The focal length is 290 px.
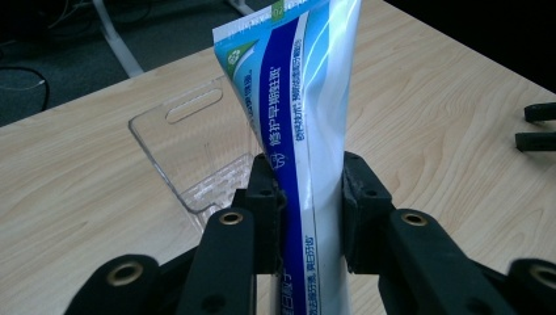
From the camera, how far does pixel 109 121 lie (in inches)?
13.78

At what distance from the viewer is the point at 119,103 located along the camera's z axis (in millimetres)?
369

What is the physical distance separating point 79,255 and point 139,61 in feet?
4.370

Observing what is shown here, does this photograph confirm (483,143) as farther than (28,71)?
No

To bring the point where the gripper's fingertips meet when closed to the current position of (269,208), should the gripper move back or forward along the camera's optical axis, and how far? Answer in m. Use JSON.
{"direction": "back", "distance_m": 0.041}

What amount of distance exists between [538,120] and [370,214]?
0.470 metres

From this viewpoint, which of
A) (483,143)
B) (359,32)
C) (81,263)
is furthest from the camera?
(359,32)

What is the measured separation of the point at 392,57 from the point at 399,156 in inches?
8.15

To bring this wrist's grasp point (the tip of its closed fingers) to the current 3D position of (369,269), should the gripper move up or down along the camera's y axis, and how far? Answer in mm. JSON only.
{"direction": "down", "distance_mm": 22}

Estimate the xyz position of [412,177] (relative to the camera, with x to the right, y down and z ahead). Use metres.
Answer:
(0.158, 0.024, 0.334)

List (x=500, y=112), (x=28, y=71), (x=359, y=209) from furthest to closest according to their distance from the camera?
1. (x=28, y=71)
2. (x=500, y=112)
3. (x=359, y=209)

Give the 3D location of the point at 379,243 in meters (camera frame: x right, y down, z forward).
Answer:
(0.026, 0.022, 0.074)

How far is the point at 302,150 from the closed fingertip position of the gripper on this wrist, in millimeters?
37

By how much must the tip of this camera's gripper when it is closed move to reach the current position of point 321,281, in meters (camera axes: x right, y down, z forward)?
(0.002, 0.026, -0.036)

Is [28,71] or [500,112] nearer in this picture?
[500,112]

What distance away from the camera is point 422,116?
394 mm

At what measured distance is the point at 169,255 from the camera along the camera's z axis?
0.870 ft

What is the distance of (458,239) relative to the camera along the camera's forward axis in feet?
0.966

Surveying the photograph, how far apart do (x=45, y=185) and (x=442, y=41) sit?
24.70 inches

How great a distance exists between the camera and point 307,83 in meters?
0.078

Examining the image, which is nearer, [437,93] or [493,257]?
[493,257]

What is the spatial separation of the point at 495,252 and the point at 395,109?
20.6cm

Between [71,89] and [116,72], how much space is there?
0.195 metres

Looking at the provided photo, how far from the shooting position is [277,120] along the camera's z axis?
80 millimetres

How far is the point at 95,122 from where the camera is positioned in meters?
0.347

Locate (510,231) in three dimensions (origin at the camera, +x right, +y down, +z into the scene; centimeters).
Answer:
(25.0, 7.9, 30.4)

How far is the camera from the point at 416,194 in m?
0.322
